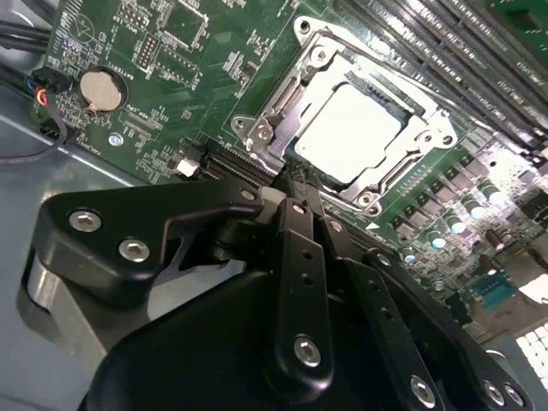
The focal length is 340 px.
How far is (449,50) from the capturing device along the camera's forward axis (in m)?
0.15

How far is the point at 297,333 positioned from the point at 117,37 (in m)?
0.16

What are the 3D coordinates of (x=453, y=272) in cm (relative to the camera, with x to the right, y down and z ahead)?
(12.4, 4.7, 23.0)

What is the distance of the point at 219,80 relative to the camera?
0.544ft

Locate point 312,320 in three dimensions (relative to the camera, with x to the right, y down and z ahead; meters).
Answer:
(0.008, 0.024, 0.070)

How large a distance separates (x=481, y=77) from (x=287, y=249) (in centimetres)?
13.6

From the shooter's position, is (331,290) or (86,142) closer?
(331,290)

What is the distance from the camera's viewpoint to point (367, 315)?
0.08 metres

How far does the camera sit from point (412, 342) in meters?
0.08

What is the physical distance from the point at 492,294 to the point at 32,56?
12.31 inches

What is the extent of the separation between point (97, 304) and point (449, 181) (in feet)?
0.59

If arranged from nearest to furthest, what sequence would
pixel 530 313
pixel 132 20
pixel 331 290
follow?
pixel 331 290, pixel 132 20, pixel 530 313

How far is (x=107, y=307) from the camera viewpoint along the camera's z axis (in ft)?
0.22

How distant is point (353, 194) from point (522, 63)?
0.10m

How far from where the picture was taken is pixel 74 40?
158 millimetres

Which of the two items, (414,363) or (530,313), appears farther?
(530,313)

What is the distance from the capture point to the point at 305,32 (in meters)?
0.15

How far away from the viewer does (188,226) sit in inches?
3.58

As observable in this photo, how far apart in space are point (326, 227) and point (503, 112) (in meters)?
0.12

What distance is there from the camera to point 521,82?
15.8cm

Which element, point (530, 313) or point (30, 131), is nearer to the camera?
point (30, 131)

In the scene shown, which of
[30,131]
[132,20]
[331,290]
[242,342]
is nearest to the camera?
[242,342]

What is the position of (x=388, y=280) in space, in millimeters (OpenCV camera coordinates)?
(37, 24, 108)
